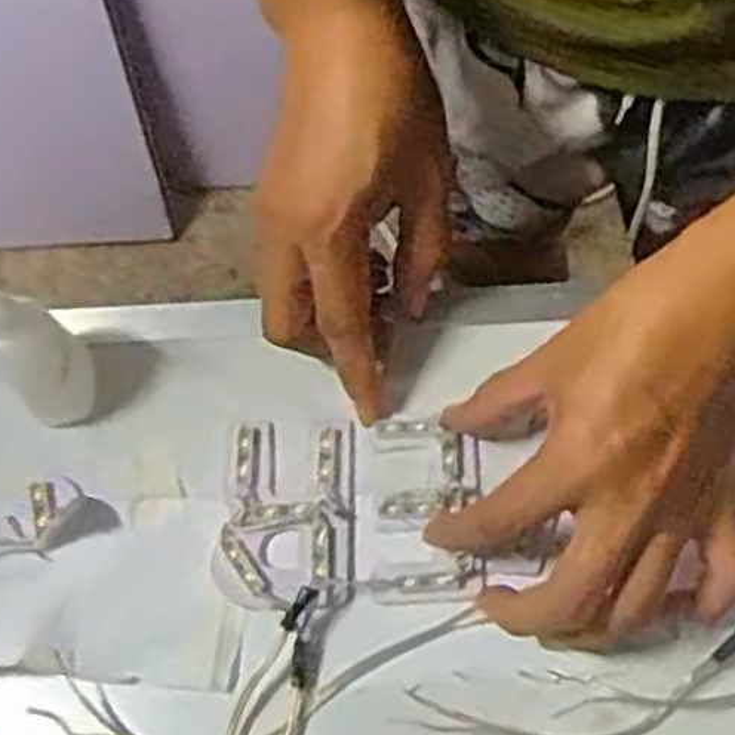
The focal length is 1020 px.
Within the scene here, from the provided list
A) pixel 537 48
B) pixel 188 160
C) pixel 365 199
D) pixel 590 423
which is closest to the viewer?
pixel 590 423

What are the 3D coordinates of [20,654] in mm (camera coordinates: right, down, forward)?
(-134, 112, 420)

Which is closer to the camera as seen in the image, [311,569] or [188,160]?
[311,569]

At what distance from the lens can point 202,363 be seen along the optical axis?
485mm

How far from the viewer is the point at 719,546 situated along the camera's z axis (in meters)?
0.376

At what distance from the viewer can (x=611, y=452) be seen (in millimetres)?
352

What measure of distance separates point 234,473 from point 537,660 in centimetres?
15.0

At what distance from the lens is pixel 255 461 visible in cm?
45.0

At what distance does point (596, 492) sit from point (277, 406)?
6.47 inches

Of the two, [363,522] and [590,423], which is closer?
[590,423]

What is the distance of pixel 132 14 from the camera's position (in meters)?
1.246

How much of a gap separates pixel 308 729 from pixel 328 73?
0.261 m

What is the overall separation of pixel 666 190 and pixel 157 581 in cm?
31.8

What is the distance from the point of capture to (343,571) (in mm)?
425

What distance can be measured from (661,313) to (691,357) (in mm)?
21

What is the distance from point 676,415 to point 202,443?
0.212 meters

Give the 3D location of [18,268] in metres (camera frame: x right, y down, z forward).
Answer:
(-0.454, -0.130, 1.420)

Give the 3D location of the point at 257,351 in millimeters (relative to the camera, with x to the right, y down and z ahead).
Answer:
(-49, -7, 480)

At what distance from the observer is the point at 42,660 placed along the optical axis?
419 mm

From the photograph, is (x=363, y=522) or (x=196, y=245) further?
(x=196, y=245)

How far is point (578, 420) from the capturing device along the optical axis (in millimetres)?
358

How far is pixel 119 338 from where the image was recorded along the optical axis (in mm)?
497

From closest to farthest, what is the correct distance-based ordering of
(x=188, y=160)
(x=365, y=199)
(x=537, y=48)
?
(x=365, y=199) → (x=537, y=48) → (x=188, y=160)
